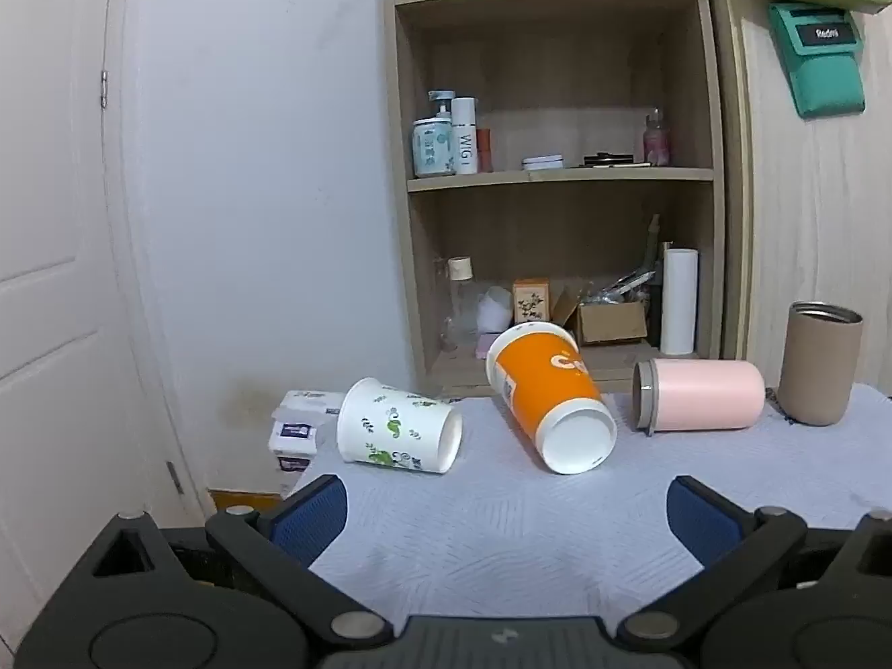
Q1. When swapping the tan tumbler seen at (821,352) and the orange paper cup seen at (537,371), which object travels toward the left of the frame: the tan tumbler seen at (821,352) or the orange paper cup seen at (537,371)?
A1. the tan tumbler

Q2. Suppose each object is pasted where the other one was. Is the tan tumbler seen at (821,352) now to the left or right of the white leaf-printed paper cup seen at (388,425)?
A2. left

